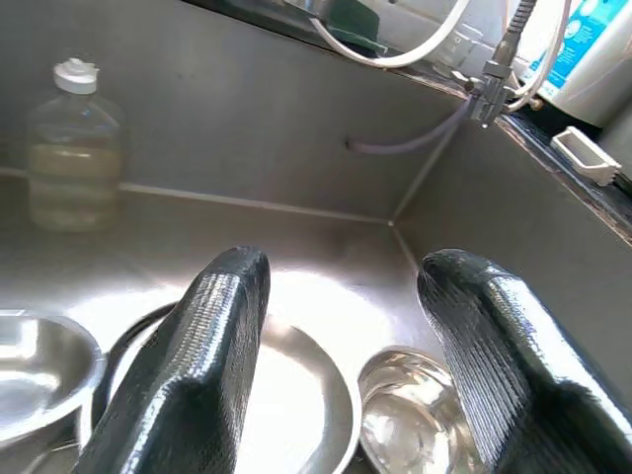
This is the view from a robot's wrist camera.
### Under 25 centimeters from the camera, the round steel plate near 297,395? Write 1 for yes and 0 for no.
0

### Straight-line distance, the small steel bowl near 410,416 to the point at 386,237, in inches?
11.2 inches.

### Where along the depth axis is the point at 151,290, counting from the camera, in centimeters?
38.7 centimeters.

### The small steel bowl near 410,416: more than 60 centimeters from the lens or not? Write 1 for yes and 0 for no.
0

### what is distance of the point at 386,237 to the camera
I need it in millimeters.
605 millimeters.

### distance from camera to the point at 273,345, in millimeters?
375 millimeters.

